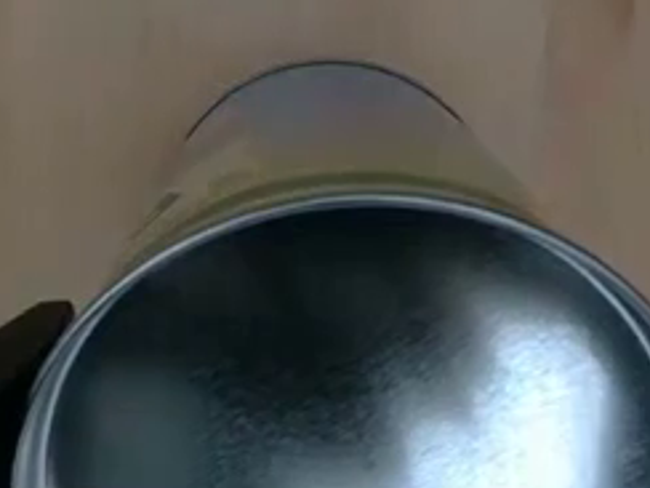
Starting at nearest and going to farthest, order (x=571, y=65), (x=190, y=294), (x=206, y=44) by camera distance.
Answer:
(x=190, y=294)
(x=206, y=44)
(x=571, y=65)

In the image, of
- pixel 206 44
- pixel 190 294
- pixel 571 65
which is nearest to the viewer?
pixel 190 294

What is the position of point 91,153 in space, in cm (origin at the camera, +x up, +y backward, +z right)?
(1.9, -17.7, -4.9)

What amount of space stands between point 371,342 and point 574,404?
0.067ft

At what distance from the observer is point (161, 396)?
0.267 ft

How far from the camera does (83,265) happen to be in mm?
182

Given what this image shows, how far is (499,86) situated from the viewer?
19.0cm

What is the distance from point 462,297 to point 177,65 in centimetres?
11.2

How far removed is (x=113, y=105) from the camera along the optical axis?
0.577ft

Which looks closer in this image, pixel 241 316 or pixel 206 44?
pixel 241 316

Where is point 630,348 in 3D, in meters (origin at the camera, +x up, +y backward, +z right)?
(-0.010, -0.083, 0.029)

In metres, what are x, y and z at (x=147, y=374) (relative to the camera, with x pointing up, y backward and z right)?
(-0.012, -0.081, -0.017)

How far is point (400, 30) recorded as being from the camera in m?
0.184

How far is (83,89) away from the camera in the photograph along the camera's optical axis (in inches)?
6.84

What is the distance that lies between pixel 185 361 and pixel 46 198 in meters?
0.109

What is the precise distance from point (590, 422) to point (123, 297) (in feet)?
0.150

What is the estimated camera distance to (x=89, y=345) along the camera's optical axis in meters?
0.079

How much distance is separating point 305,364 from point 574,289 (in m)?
0.026

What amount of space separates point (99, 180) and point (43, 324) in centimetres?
8.7

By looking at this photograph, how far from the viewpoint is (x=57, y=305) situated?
104 mm

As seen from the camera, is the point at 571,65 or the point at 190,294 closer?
the point at 190,294

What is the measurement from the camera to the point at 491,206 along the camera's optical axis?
0.077 meters

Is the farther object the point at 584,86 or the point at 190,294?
the point at 584,86
